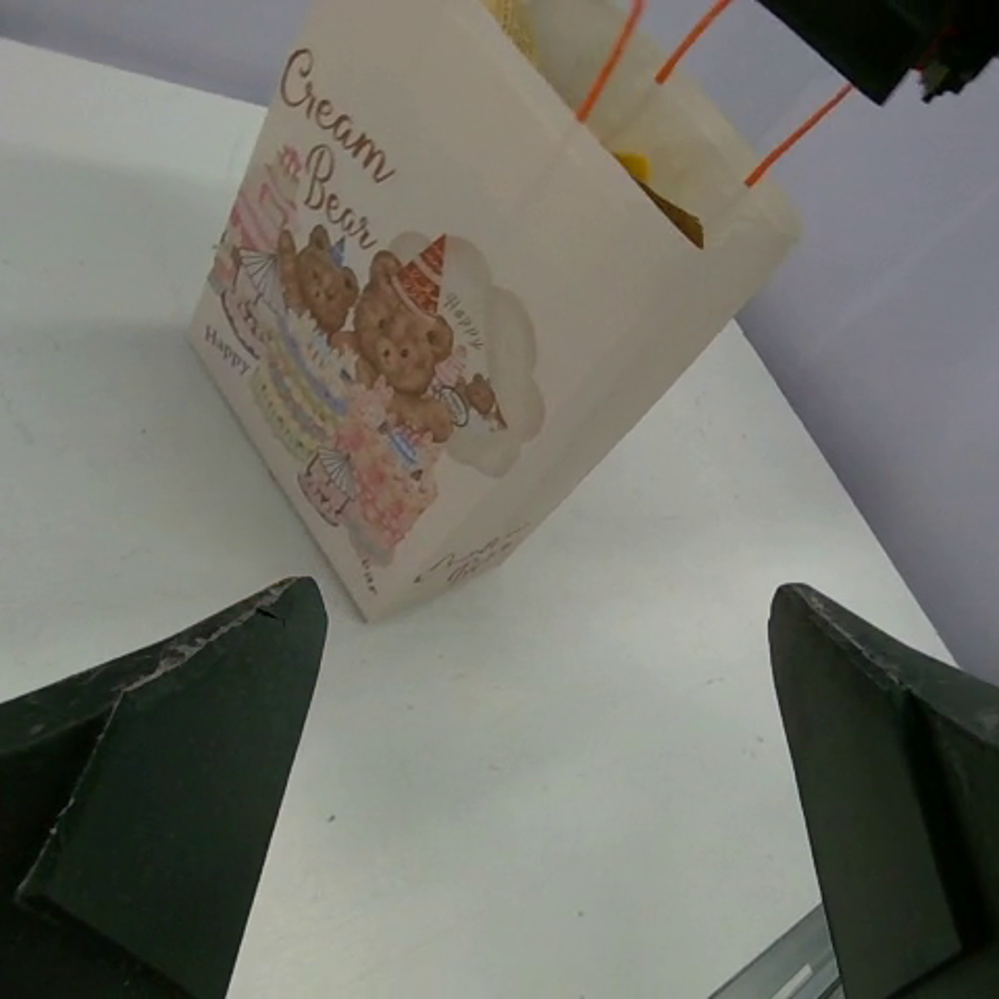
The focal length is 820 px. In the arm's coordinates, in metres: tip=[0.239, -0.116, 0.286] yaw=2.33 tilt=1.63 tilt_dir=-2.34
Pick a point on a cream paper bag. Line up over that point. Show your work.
Cream paper bag: pixel (450, 302)
Where the gripper would land: (173, 946)
Gap right in the picture ~ -0.003 m
Gap up in the picture ~ 0.196 m
Picture right, in the arm's axes = (cos(yaw), sin(yaw)) = (cos(2.33), sin(2.33)) = (-0.688, 0.725)
Picture up, in the arm's axes = (-sin(yaw), cos(yaw)) = (-0.725, -0.688)
Move = gap right * picture right + gap up * picture up = -0.003 * (-0.688, 0.725) + 0.196 * (-0.725, -0.688) = (-0.140, -0.137) m
Target = tip + move = (0.239, -0.116) + (-0.140, -0.137) = (0.099, -0.253) m
Length of the move = sqrt((-0.140)**2 + (-0.137)**2) = 0.196 m
Lined up already (within 0.02 m)? 0.196 >= 0.02, so no
